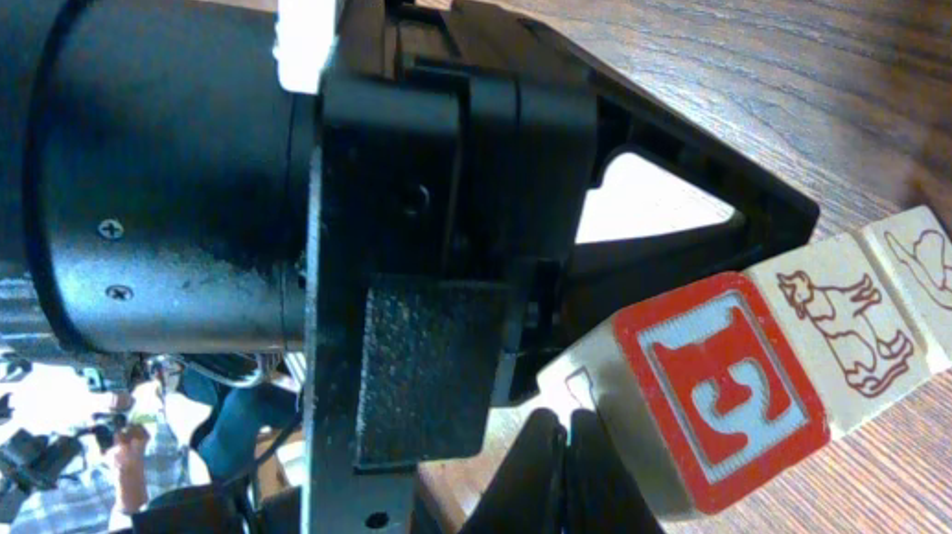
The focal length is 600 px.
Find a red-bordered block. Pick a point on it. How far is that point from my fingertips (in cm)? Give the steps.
Where the fingertips would meet: pixel (560, 438), depth ≈ 9.5 cm
Red-bordered block: pixel (737, 407), depth ≈ 9.3 cm
Ahead = object depth - fingertip depth = 9.3 - 9.5 = -0.2 cm
Right of the fingertips ≈ 2.8 cm
Down from the fingertips ≈ -0.5 cm
Distance = √(ahead² + right² + down²) = √((-0.2)² + 2.8² + (-0.5)²) = 2.9 cm
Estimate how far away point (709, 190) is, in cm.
11.8
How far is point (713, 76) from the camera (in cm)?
17.6
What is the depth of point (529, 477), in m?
0.069
